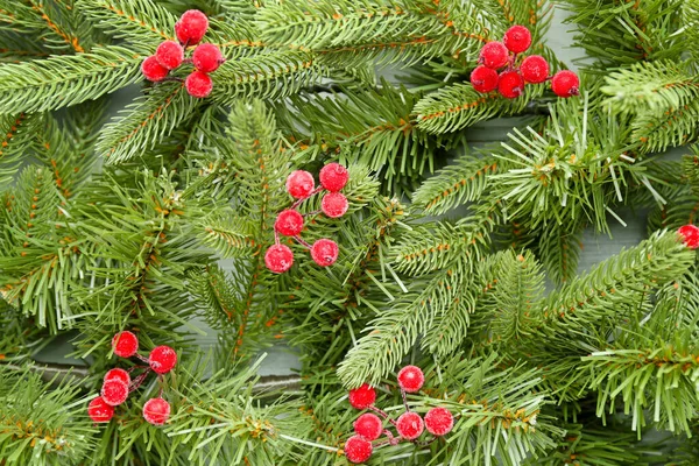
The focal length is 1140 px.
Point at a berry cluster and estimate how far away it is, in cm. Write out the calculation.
Location: (520, 71)
Endpoints: (479, 59), (579, 83)
Size in the image = sqrt((579 - 479)**2 + (83 - 59)**2) = 103 px
True size ~ 4.8 cm
Distance from the camera = focal length * true size / size in the image = 1140 * 4.8 / 103 = 53.1 cm
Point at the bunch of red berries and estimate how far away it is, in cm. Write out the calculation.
Location: (401, 424)
Endpoints: (345, 442), (445, 408)
Size in the image = sqrt((445 - 345)**2 + (442 - 408)**2) = 106 px
True size ~ 4.6 cm
Distance from the camera = focal length * true size / size in the image = 1140 * 4.6 / 106 = 49.5 cm
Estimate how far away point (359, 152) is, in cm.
55.6
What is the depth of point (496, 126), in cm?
59.1
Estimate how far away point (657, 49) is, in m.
0.528
